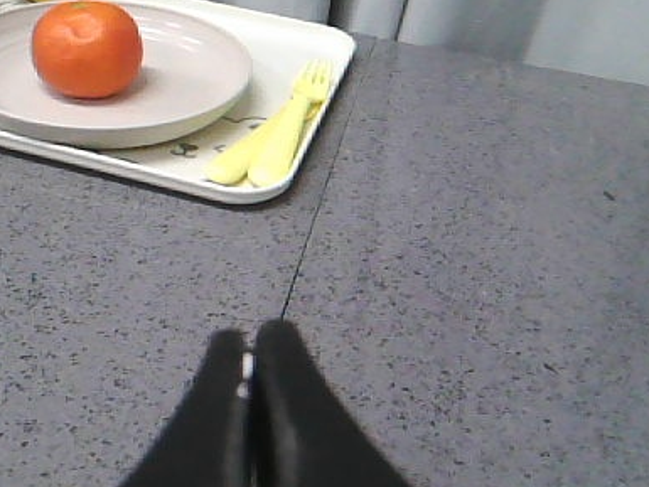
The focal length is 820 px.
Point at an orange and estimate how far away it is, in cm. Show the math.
Location: (86, 41)
Edge pixels: (32, 49), (142, 49)
Size in the image = 142 - 32 = 110 px
True size ≈ 6.8 cm
Depth = focal length × true size / size in the image = 820 × 6.8 / 110 = 50.7 cm
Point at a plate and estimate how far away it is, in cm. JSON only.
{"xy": [194, 74], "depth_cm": 58.7}
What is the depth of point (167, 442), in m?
0.08
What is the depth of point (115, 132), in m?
0.47
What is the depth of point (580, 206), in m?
0.49
